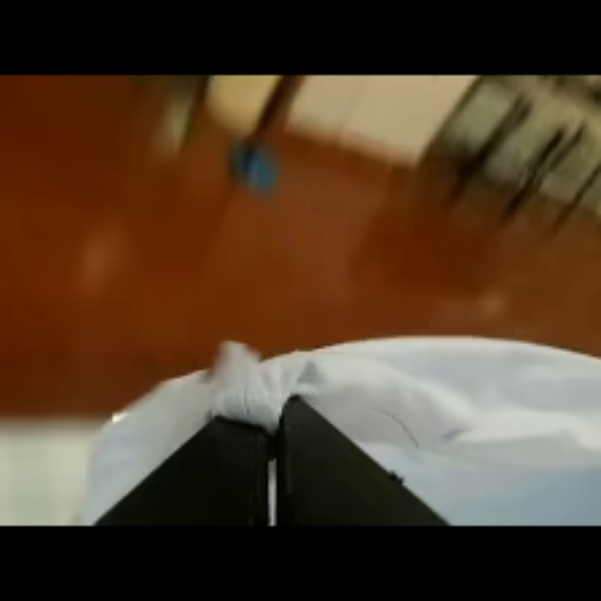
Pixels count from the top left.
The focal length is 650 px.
What depth would a depth sensor at the camera report for point column 41, row 444 in inches? 24.6 in
Where along the depth axis is point column 41, row 398, counting from the camera in inches? 25.3 in
Any idea how far point column 41, row 398 is from point column 52, row 427 in inches? 1.2 in
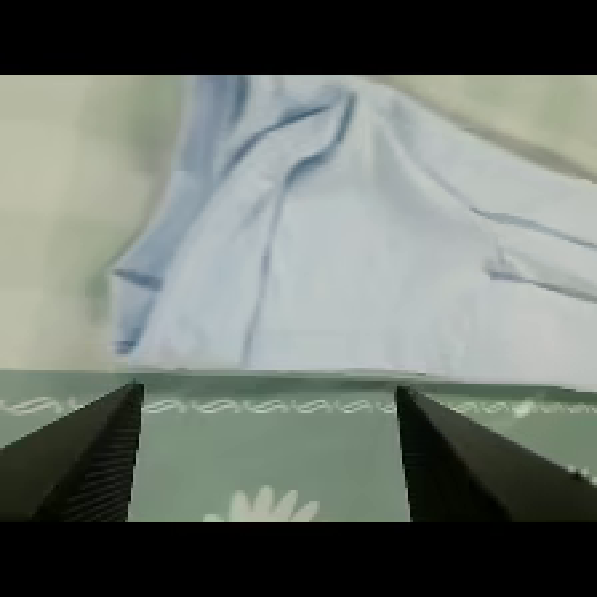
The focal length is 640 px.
What depth would a depth sensor at the camera report for point column 446, row 246 in inches? 17.4 in
Where along the depth axis is point column 393, row 387, counting from the camera in inches? 17.6 in
Any idea how far point column 462, row 123 is from point column 398, row 241 in inches? 3.5 in
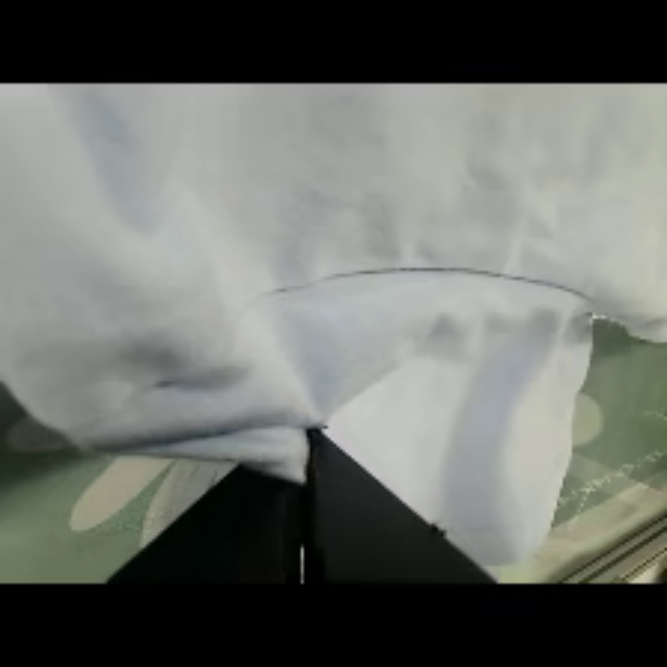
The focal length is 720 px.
What depth would a depth sensor at the camera report for point column 117, row 543 in inches? 6.7 in
Where along the depth axis is point column 135, row 513, counting from the camera in inches? 6.7 in
Any idea how far point column 117, row 543 is from point column 28, row 537 in inches? 0.9 in
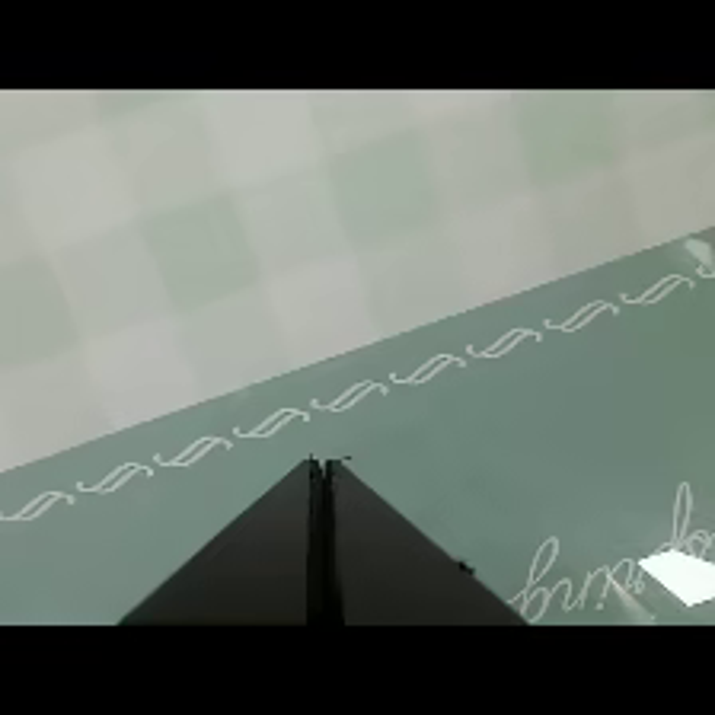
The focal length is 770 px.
What depth would a depth sensor at the camera report for point column 454, row 525 in inches? 13.3 in
Where along the depth axis is point column 713, row 595, counting from the camera in inches? 13.9 in
Any idea how far point column 713, row 595 is from point column 643, row 518 in inches? 2.1 in
